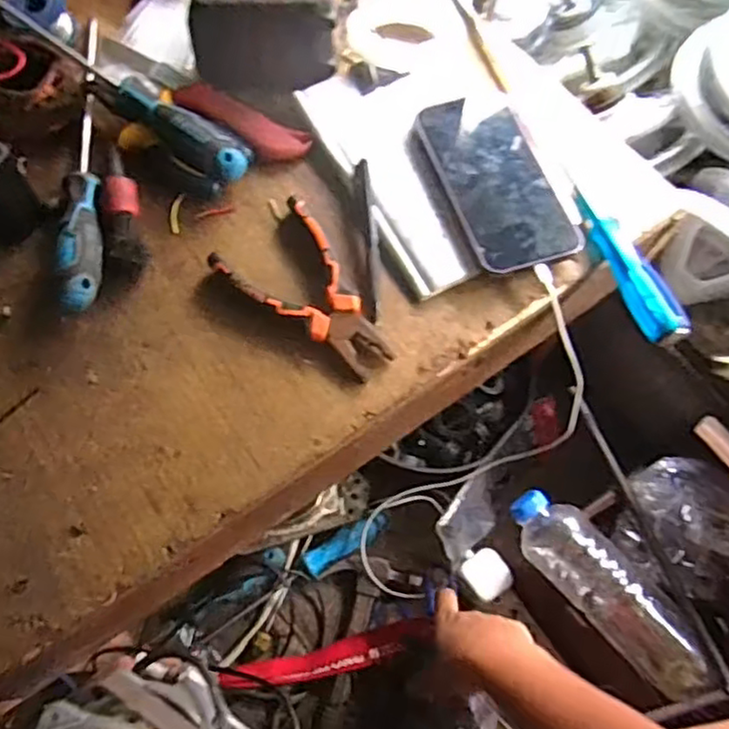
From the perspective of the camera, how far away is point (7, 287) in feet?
1.631

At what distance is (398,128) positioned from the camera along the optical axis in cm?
56.3

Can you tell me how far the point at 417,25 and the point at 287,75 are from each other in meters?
0.134

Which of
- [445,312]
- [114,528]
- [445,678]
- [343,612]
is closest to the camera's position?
[114,528]

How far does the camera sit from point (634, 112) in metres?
0.645

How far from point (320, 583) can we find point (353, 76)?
50.5 centimetres

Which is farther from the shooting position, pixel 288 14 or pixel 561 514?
pixel 561 514

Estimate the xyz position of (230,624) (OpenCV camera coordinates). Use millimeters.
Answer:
(-143, 276, 703)

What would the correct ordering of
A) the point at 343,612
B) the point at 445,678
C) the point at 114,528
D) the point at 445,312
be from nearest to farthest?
the point at 114,528 → the point at 445,312 → the point at 445,678 → the point at 343,612

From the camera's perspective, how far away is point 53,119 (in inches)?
22.05

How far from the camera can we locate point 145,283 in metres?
0.506

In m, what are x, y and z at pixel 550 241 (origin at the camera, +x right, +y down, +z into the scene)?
(0.138, -0.091, 0.515)

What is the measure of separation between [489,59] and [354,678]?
603 millimetres

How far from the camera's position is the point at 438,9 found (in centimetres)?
62.6

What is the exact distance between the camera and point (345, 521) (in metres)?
0.726

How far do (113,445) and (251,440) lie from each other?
9.4cm

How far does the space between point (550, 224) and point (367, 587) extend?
0.422 m

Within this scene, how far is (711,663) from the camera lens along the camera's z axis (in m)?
0.576

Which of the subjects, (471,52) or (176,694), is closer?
(176,694)

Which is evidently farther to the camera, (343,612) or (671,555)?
(343,612)

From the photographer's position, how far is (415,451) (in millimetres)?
723

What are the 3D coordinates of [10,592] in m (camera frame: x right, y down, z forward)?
(-0.223, 0.144, 0.410)

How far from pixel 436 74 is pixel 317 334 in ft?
0.878
